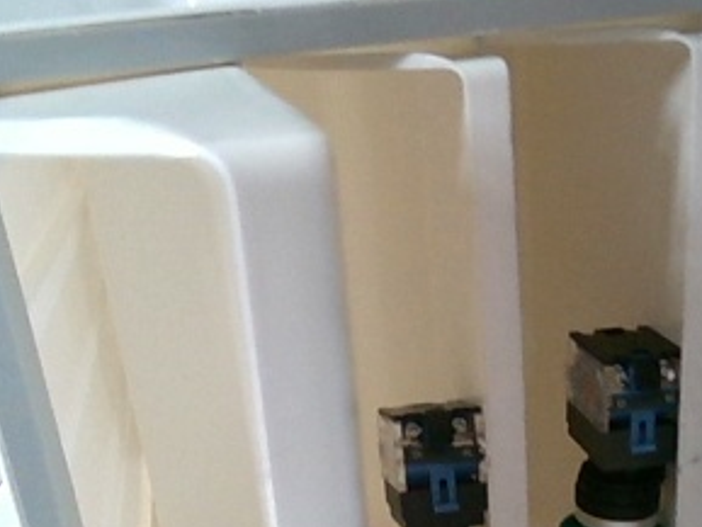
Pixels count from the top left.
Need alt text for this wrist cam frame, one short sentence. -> Black switch-like parts with blue tabs sit in cream-coloured bins with pale rims.
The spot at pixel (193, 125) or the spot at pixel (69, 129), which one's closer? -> the spot at pixel (193, 125)
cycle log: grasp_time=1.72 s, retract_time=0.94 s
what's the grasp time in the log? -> 1.72 s
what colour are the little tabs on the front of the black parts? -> Blue
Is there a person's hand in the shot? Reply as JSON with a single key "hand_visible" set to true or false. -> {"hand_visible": false}
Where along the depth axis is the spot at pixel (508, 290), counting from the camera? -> 0.255 m
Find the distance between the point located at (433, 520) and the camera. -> 0.298 m
